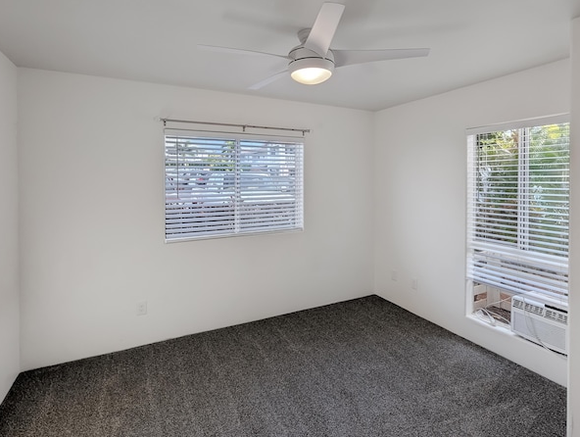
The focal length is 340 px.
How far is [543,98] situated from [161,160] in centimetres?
315

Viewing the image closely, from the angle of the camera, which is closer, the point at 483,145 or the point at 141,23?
the point at 141,23

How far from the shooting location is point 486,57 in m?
2.40

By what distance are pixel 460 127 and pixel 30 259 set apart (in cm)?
387

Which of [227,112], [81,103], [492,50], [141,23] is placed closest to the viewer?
[141,23]

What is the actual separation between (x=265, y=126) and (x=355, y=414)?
2.68 metres

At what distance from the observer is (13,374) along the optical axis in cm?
253

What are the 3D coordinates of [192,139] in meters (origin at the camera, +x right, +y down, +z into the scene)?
(-0.92, -0.74, 3.21)

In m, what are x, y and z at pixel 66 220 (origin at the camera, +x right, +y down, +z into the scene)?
(-1.82, 0.02, 2.77)

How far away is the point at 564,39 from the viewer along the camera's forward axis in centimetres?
211

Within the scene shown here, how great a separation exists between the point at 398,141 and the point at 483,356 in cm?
235

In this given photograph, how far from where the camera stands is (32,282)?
2693mm

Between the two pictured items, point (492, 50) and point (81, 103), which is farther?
point (81, 103)

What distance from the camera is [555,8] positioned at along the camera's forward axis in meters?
1.74

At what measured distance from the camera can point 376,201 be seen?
4.35 meters

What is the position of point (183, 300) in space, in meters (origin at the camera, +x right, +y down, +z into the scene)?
(-1.03, 0.79, 3.29)

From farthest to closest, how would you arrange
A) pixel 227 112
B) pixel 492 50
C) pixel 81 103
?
1. pixel 227 112
2. pixel 81 103
3. pixel 492 50

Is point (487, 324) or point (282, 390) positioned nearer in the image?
point (282, 390)

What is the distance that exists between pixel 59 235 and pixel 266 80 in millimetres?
2078

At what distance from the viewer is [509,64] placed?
2.54 metres

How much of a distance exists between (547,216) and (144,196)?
10.9 feet

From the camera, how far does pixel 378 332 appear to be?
3408mm

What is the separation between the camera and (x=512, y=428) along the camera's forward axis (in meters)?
2.08
